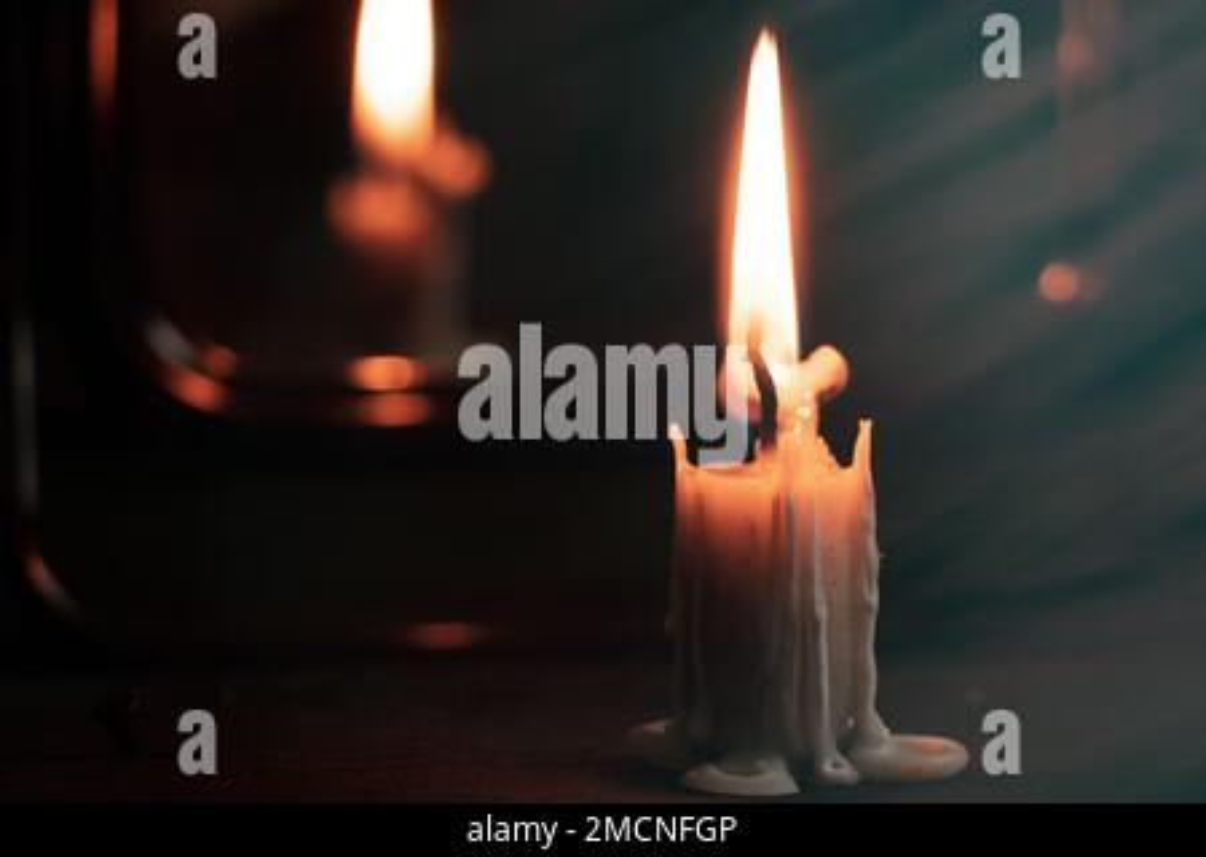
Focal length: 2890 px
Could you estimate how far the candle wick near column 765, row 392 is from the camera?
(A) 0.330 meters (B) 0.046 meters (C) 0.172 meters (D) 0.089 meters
(A)
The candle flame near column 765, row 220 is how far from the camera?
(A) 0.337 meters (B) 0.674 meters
(A)
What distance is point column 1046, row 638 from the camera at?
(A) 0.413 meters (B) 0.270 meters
(A)
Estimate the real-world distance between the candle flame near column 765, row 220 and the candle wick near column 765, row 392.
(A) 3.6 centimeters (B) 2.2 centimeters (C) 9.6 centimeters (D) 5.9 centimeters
(B)
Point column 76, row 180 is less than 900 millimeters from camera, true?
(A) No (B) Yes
(B)
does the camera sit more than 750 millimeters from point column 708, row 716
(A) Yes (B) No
(B)
